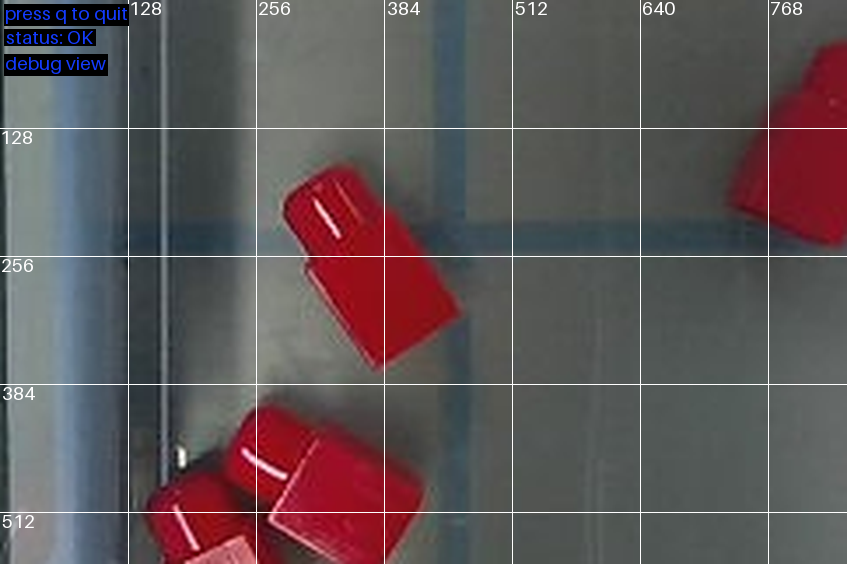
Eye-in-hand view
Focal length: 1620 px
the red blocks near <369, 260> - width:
3.2 centimetres
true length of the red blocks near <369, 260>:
6.0 centimetres
